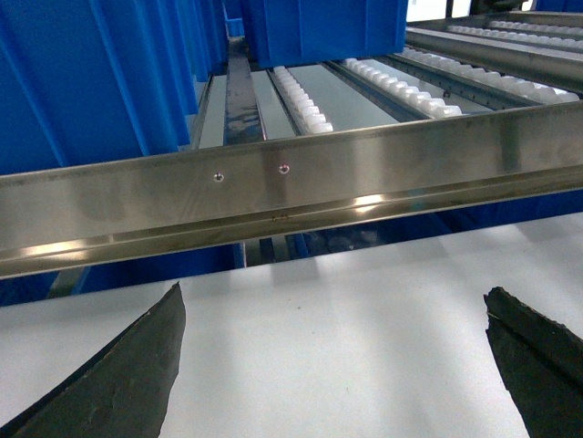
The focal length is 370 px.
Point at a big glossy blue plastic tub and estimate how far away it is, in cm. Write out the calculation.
Position in the image: (290, 32)
Edges: (245, 33), (404, 33)
Size in the image = 404 - 245 = 159 px
True size ≈ 32.8 cm
Depth = focal length * true size / size in the image = 370 * 32.8 / 159 = 76.3 cm
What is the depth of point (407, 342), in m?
0.349
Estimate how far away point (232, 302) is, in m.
0.395
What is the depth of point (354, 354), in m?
0.342
